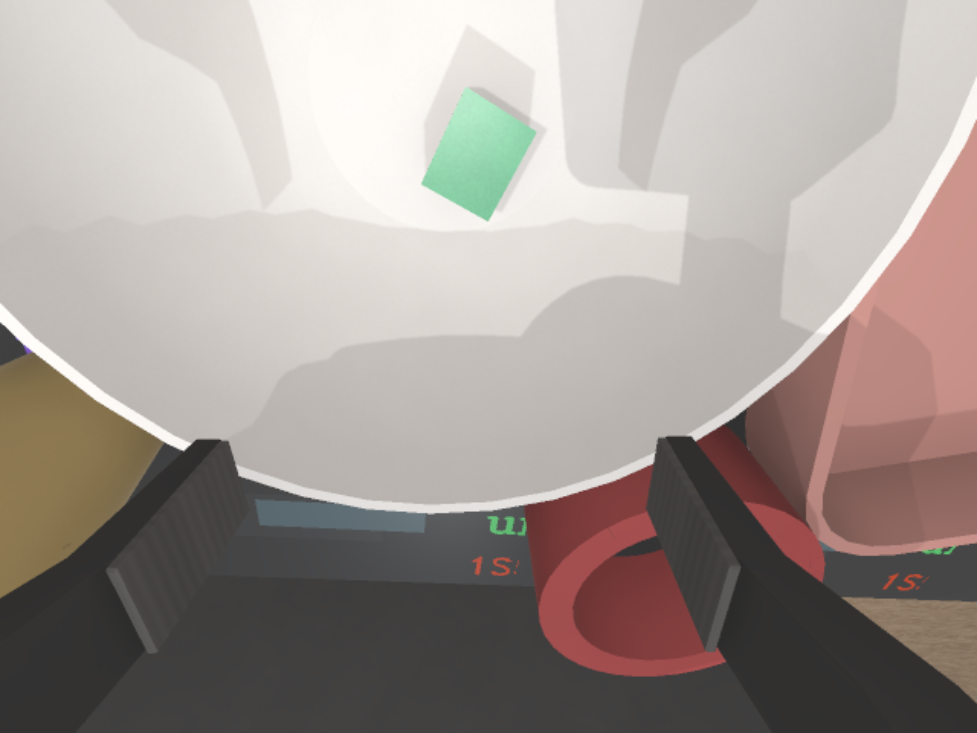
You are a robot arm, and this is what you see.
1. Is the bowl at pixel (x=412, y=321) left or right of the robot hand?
left
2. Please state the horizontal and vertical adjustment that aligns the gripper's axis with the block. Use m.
right by 0.006 meters, up by 0.057 meters
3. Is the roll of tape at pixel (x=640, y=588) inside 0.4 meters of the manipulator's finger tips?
yes
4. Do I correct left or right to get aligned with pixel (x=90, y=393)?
left
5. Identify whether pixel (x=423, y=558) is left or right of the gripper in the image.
left
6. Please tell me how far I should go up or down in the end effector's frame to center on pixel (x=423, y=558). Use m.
down by 0.117 meters
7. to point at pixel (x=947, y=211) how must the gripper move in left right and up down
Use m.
right by 0.151 meters, up by 0.041 meters
